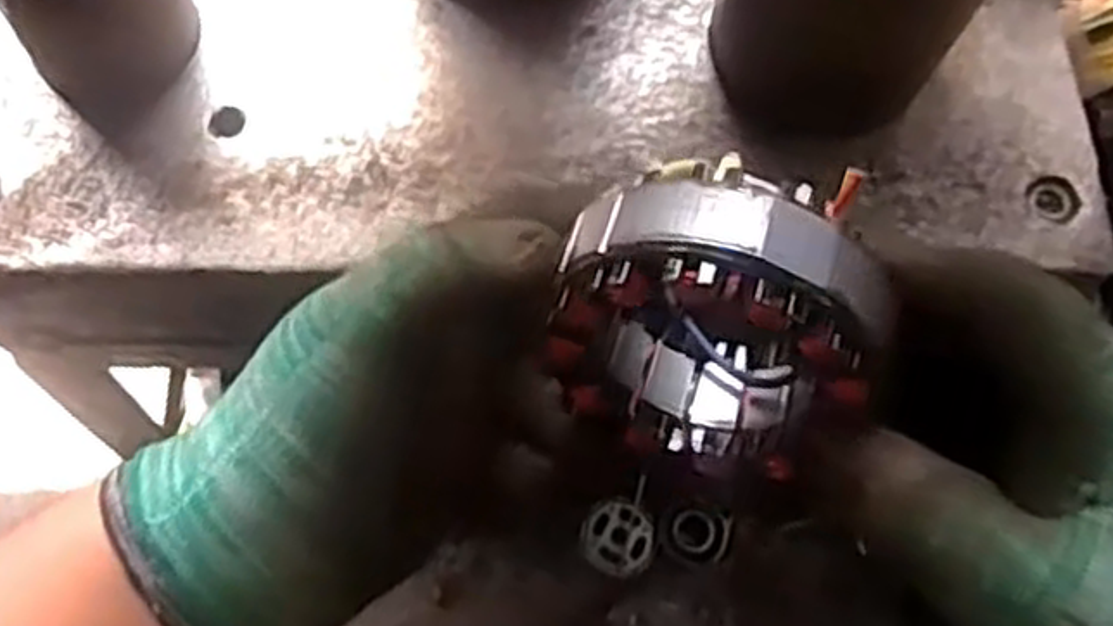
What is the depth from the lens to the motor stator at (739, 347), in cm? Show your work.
Opposite edges: (548, 326), (892, 326)
True span parallel to the image plane: about 8.9 cm
Span in the image = 892 - 548 = 344 px
Focal length: about 1170 px
Depth = focal length * true span / span in the image = 1170 * 8.9 / 344 = 30.3 cm
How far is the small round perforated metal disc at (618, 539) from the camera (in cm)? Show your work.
Opposite edges: (619, 498), (619, 580)
True span parallel to the image plane: about 5.7 cm
Span in the image = 580 - 498 = 82 px
Depth = focal length * true span / span in the image = 1170 * 5.7 / 82 = 81.3 cm
